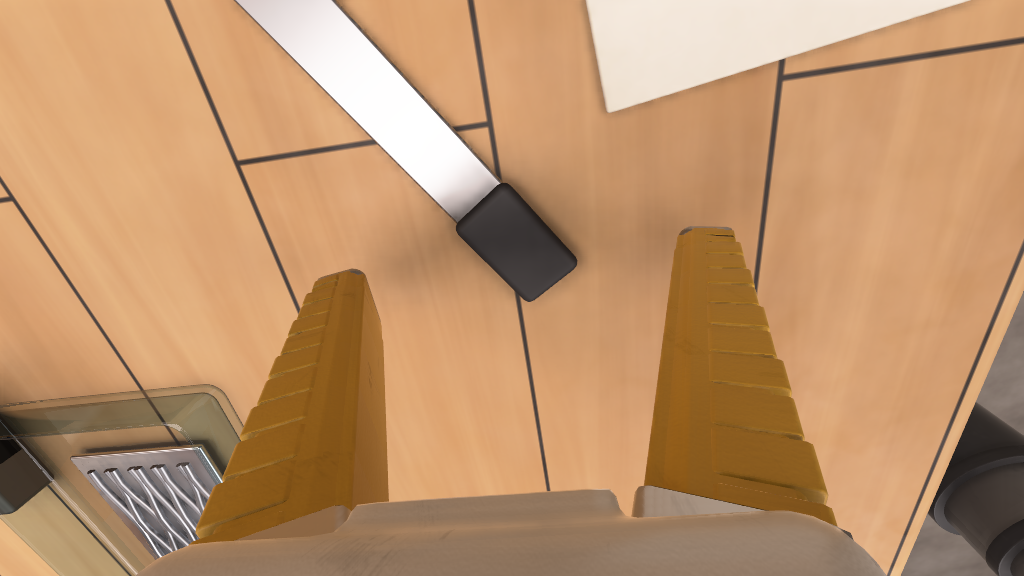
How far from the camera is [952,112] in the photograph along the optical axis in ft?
0.562

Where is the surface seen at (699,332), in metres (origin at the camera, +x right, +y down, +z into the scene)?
(0.042, 0.010, 0.093)

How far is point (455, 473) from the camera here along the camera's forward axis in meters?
0.277

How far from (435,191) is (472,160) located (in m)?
0.023

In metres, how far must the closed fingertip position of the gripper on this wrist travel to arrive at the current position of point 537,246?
0.032

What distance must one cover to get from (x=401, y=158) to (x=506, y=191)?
0.049 meters

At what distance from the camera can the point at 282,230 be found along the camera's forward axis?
0.206 m

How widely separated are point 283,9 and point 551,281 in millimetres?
157

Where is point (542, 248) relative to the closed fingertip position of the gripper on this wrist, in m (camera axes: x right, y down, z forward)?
(0.011, -0.015, 0.027)

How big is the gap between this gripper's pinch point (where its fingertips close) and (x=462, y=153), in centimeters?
6.3

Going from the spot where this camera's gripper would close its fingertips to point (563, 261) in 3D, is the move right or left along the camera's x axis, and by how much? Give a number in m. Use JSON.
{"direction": "right", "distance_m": 0.021}

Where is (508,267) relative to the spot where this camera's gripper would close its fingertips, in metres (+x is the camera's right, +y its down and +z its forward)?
(-0.005, -0.007, 0.032)

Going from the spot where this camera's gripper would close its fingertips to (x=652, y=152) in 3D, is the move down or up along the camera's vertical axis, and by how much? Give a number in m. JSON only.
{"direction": "up", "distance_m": 0.057}

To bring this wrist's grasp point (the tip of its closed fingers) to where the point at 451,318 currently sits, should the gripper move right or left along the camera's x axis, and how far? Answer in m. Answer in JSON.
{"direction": "left", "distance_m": 0.036}

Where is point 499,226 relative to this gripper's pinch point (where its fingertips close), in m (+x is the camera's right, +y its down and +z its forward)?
(-0.009, -0.025, 0.023)

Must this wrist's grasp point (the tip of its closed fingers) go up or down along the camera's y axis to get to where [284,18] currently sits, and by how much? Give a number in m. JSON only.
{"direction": "up", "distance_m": 0.103}

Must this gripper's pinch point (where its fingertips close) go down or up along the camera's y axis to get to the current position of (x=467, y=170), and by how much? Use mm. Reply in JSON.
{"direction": "up", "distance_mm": 50}

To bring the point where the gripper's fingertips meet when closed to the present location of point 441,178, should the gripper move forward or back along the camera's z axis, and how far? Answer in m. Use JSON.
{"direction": "forward", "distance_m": 0.020}

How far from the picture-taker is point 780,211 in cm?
19.2

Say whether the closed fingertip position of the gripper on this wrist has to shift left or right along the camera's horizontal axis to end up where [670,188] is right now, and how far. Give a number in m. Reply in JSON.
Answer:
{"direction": "right", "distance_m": 0.069}
